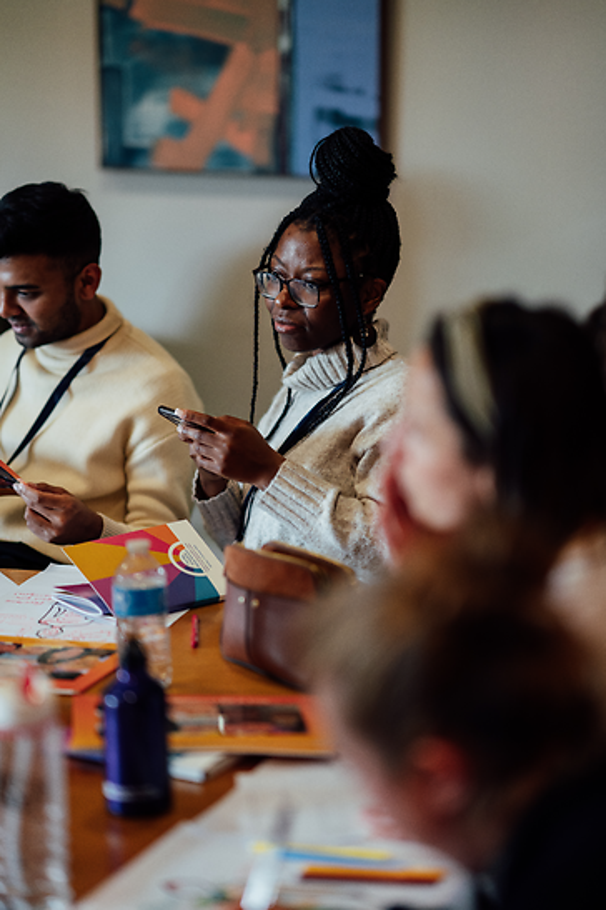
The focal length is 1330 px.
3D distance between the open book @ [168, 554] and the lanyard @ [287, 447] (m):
0.4
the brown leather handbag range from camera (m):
1.8
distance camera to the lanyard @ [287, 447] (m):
2.5
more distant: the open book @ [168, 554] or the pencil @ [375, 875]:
open book
